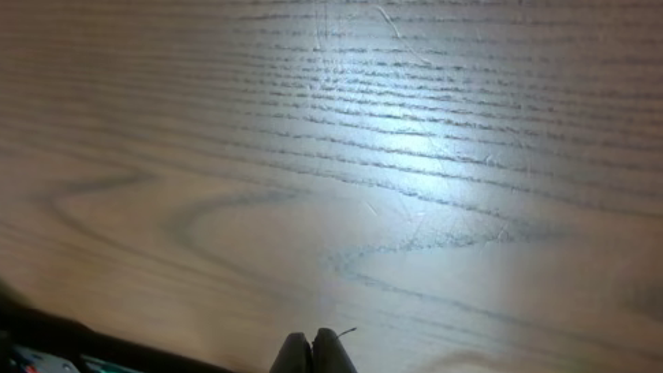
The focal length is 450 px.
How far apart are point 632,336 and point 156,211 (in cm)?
24.7

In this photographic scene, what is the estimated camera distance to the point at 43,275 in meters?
0.342

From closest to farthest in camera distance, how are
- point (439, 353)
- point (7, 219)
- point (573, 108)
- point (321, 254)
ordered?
1. point (573, 108)
2. point (321, 254)
3. point (439, 353)
4. point (7, 219)

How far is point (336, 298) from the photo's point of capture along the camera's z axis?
0.251 meters

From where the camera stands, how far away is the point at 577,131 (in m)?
0.154

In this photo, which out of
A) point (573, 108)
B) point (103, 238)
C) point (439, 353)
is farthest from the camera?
point (103, 238)

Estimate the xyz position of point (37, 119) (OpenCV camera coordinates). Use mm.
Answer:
(-156, -36, 227)

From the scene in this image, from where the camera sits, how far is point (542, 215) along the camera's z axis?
17.9cm

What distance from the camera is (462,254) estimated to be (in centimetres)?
20.3

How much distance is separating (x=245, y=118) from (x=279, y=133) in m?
0.016

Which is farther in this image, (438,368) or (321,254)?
(438,368)

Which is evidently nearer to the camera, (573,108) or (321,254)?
(573,108)

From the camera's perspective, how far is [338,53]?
0.160 meters

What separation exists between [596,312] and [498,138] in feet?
0.335

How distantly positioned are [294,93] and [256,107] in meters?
0.019

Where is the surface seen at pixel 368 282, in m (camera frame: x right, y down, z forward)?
(0.019, 0.050, 0.233)

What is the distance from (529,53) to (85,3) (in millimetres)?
168

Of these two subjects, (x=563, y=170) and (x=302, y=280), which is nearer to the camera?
(x=563, y=170)

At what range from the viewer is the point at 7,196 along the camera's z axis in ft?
0.929

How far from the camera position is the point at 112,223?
26.7 centimetres

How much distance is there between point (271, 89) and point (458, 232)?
10.1 cm

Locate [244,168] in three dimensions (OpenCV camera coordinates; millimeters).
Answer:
(-41, -8, 208)

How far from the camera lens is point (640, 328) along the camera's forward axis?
201mm
